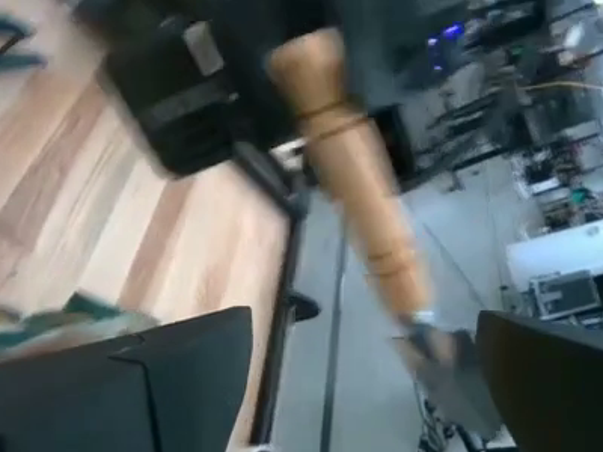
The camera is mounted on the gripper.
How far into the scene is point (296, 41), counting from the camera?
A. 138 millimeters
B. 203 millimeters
A
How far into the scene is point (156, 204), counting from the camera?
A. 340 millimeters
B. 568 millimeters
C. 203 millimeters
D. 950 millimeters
B
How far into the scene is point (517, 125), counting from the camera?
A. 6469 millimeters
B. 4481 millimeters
B
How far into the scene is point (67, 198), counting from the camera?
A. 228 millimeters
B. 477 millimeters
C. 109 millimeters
B
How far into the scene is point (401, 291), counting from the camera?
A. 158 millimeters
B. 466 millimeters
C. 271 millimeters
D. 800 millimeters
A
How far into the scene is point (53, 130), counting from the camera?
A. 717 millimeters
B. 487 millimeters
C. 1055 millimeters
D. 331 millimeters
B
